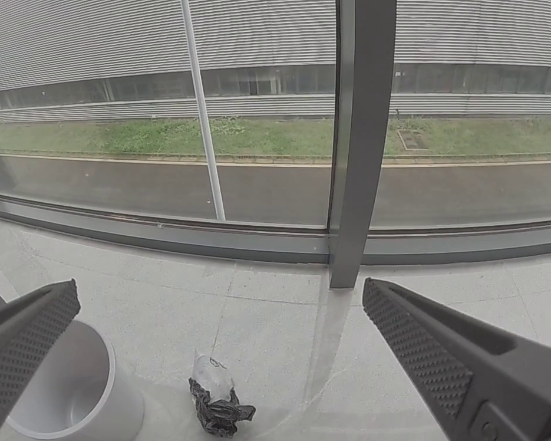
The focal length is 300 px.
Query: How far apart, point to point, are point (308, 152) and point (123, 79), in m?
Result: Roughly 0.495m.
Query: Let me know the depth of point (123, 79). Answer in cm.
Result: Roughly 63.2cm.
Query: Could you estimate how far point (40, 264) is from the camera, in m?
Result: Roughly 0.863m.
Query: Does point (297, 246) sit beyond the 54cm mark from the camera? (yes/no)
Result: Yes.
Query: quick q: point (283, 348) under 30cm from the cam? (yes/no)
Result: No.
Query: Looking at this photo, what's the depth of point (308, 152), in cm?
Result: Roughly 74.2cm.
